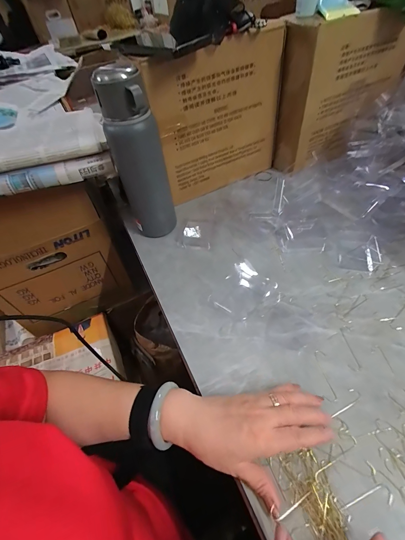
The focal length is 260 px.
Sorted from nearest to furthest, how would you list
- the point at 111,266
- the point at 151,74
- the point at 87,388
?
the point at 87,388
the point at 151,74
the point at 111,266

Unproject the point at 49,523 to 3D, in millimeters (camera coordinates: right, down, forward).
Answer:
(-106, 175, 182)

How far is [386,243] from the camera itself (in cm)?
46.4

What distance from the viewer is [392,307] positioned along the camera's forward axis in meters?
0.393

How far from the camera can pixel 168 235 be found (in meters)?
0.547

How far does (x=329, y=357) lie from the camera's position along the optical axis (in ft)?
1.156

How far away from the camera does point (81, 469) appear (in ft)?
0.712

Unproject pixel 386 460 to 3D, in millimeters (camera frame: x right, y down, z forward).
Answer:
(195, 201, 278)

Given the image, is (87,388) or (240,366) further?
(240,366)

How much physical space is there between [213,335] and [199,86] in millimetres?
431

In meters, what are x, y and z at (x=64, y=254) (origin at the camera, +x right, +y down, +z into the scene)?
(-0.339, -0.038, 0.647)

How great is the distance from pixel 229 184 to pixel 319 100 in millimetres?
243

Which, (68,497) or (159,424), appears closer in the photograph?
(68,497)

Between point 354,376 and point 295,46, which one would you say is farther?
point 295,46

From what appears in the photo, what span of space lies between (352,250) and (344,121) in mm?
330

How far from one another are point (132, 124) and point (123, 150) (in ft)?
0.216

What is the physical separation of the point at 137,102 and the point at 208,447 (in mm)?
432

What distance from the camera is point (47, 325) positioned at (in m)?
0.779

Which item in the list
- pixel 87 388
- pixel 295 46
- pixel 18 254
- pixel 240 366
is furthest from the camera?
pixel 18 254

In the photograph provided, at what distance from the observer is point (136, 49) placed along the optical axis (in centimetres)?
45.0

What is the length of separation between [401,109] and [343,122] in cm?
10.5

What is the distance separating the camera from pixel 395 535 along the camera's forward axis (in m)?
0.243

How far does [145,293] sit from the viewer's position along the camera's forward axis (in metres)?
0.867
